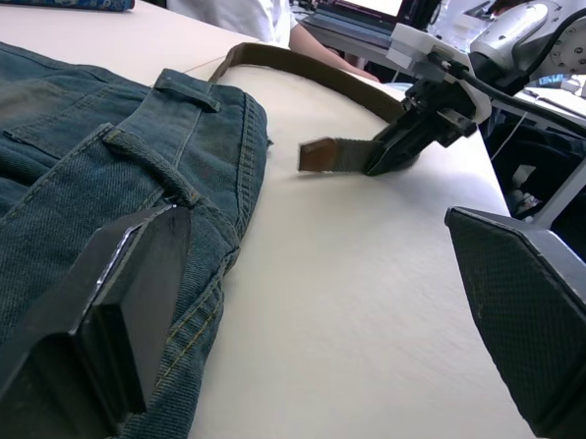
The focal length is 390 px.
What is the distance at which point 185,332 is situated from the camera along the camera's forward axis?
138 millimetres

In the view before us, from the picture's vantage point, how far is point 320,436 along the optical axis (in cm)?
15.0

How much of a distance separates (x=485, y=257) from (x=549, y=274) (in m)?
0.018

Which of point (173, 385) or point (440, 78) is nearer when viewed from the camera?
point (173, 385)

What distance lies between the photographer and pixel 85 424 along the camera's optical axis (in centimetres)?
6.1

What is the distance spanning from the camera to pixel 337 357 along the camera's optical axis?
0.184 metres

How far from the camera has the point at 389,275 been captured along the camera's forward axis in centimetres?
24.4

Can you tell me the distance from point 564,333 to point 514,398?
0.062ft

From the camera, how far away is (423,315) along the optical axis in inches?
8.78

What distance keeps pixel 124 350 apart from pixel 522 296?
0.071 m

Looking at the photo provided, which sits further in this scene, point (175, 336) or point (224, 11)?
point (224, 11)

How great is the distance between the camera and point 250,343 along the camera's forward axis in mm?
178

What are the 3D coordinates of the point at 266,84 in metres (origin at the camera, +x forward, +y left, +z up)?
(0.485, 0.034, 0.169)

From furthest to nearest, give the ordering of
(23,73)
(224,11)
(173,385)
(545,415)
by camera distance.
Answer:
1. (224,11)
2. (23,73)
3. (173,385)
4. (545,415)

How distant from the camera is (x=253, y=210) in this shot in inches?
9.39

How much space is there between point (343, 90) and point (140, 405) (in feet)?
1.645

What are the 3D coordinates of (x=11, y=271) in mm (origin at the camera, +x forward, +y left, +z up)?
(128, 95, -18)

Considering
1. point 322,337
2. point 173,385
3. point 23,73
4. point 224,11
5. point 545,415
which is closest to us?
point 545,415

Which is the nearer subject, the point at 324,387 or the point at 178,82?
the point at 324,387

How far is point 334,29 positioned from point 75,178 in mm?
1050

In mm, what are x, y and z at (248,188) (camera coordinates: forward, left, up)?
(250, 29, 20)

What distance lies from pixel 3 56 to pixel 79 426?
14.10 inches

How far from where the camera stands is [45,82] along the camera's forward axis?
0.275 meters
